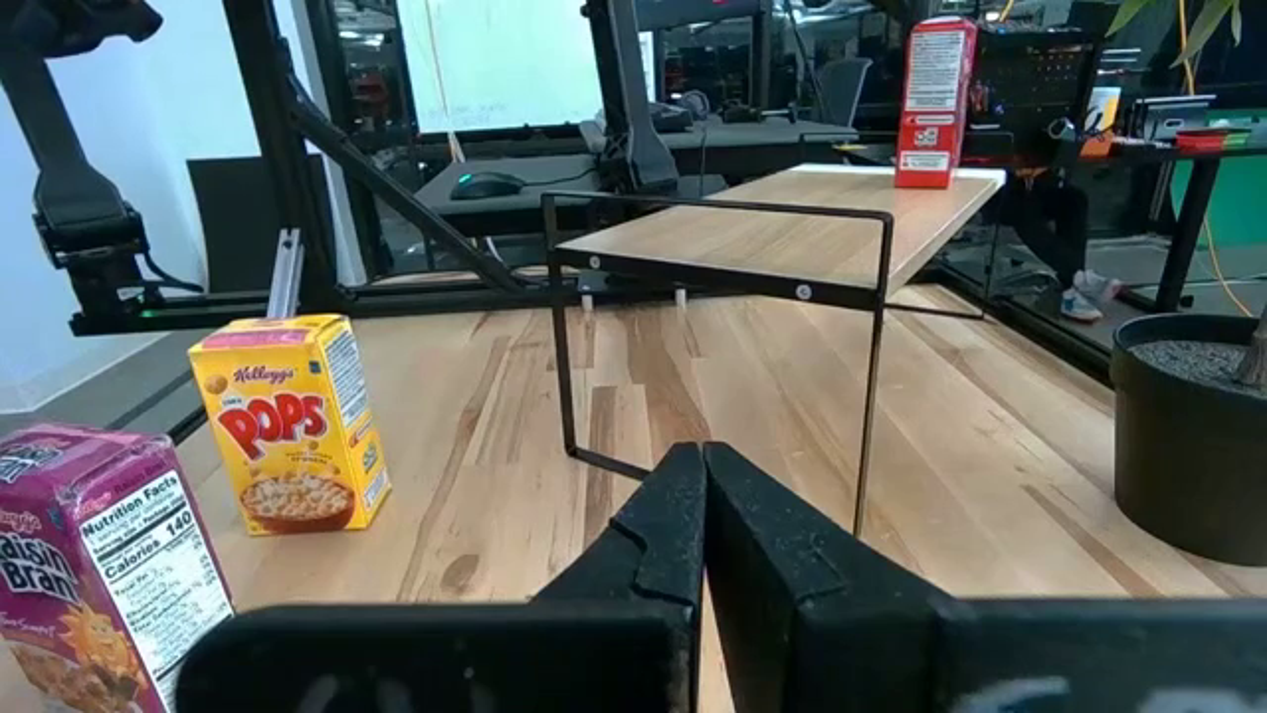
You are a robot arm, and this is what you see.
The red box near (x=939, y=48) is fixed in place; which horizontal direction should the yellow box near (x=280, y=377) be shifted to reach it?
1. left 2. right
2
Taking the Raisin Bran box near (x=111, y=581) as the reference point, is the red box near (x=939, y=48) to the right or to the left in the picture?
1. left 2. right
2
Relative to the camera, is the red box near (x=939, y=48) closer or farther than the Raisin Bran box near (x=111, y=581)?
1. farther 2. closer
1
